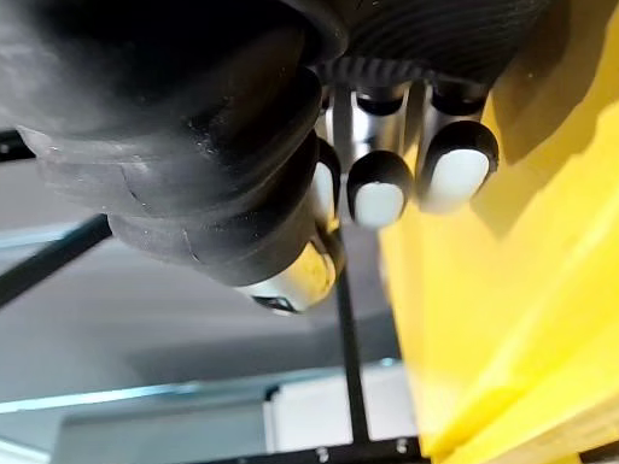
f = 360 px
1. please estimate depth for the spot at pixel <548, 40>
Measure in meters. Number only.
0.107
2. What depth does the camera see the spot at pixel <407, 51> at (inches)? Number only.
3.4
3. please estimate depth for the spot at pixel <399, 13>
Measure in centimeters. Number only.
7.6
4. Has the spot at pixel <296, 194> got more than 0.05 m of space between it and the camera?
Yes
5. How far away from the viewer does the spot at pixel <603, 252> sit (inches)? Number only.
3.8
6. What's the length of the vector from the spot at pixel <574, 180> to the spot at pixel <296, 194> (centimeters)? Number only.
8.3
